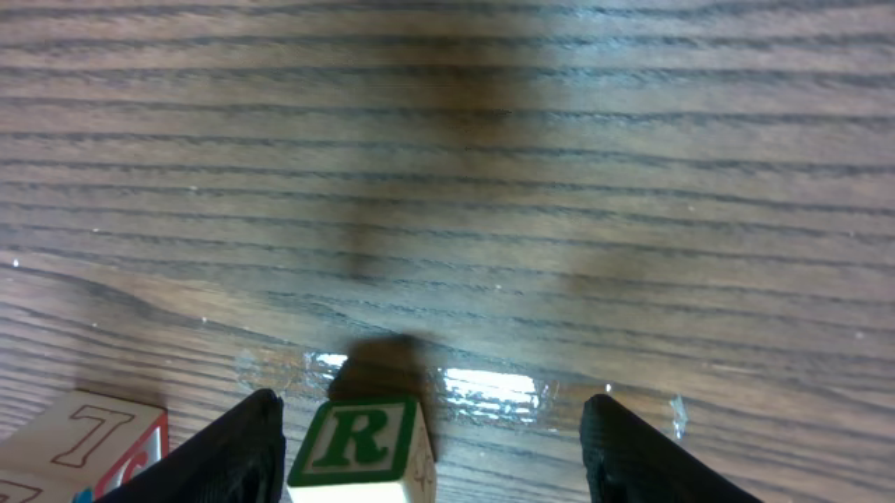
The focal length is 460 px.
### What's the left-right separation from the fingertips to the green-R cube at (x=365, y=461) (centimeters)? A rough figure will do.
left by 2 cm

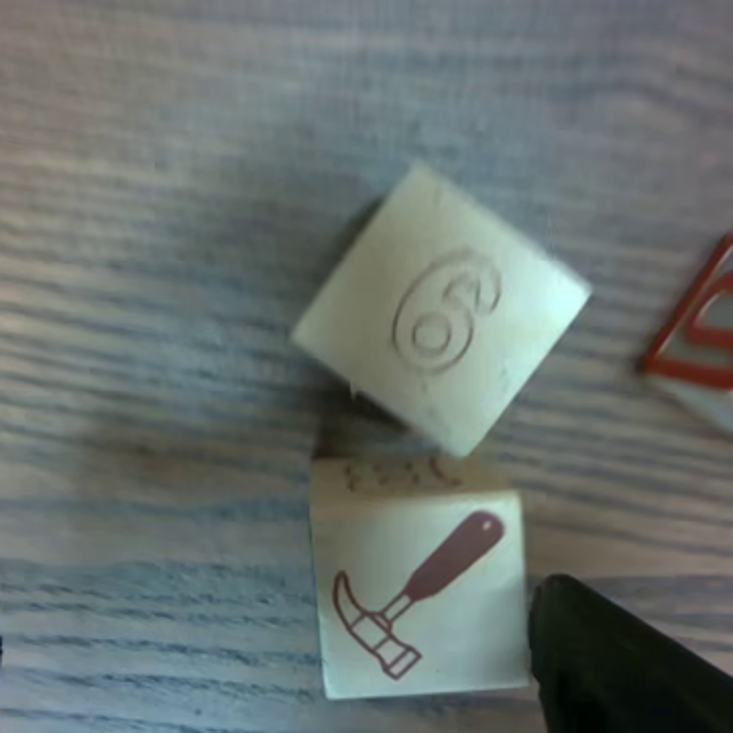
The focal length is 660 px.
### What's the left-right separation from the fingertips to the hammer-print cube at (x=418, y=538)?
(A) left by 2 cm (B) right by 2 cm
B

